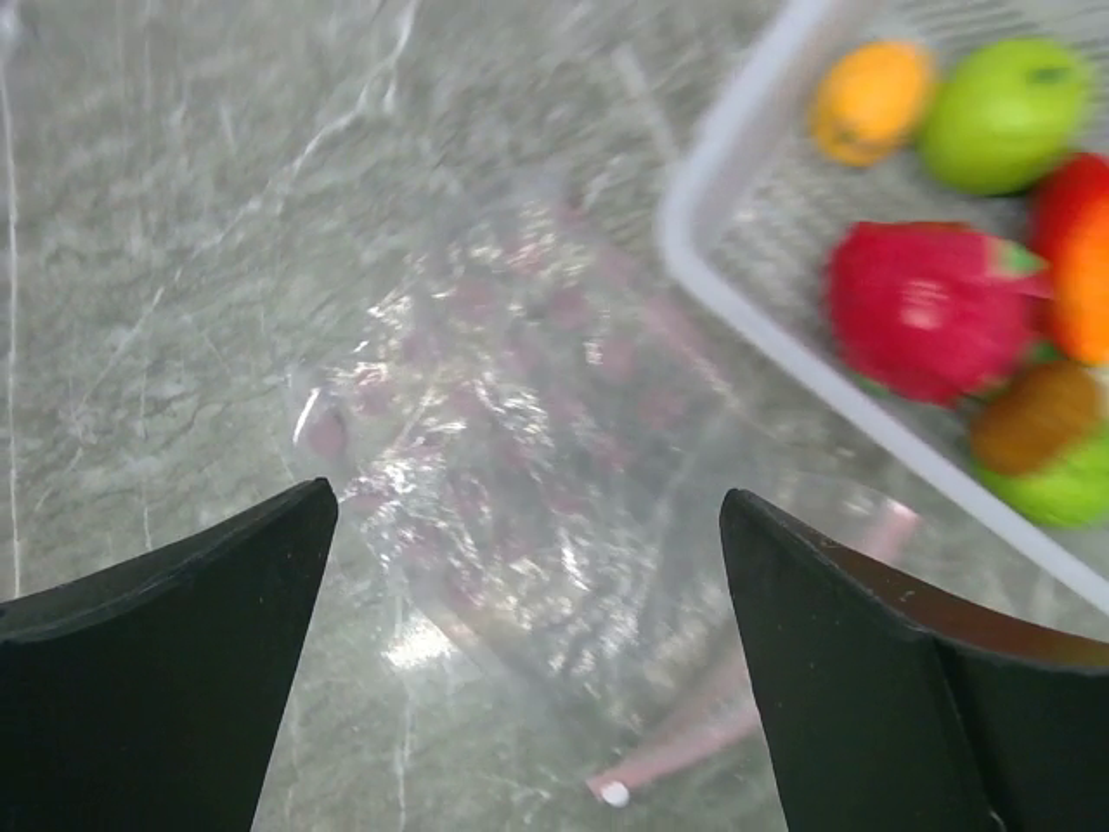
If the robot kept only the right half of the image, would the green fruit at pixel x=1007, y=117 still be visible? Yes
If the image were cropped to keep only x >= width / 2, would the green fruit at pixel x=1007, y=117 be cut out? No
